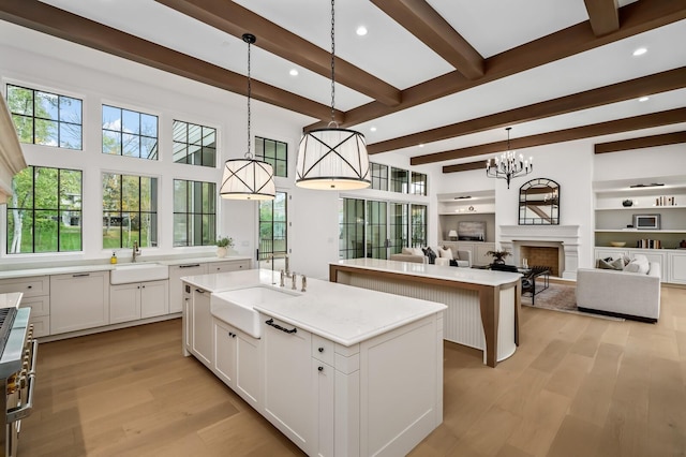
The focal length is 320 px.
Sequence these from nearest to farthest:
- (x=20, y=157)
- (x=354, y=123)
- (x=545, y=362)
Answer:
(x=20, y=157)
(x=545, y=362)
(x=354, y=123)

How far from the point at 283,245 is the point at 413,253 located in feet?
9.71

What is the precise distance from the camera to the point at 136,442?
6.79 feet

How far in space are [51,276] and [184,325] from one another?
1.74 metres

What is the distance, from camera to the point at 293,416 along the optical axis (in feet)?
6.26

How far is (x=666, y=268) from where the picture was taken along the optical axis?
6934 millimetres

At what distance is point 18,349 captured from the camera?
1.31m

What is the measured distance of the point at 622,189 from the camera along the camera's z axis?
24.5ft

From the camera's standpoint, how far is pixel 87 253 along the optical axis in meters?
4.24

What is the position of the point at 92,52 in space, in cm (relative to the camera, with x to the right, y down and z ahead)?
(-293, -206, 374)

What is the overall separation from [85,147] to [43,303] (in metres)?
2.00

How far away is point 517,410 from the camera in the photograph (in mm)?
2420

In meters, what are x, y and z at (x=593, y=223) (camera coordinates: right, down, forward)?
(5.93, -0.11, 7.58)

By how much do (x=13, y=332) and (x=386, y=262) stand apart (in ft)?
13.2

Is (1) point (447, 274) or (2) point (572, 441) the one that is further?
(1) point (447, 274)

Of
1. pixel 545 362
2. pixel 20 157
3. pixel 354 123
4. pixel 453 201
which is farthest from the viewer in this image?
pixel 453 201

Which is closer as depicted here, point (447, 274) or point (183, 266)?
point (447, 274)

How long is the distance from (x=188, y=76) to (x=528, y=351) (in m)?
5.10

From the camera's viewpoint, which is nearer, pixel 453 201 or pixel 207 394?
pixel 207 394

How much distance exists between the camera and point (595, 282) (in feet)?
16.0

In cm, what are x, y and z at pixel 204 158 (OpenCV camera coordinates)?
(-232, -117, 534)

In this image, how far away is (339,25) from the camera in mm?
3129

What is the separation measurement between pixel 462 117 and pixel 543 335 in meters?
3.84
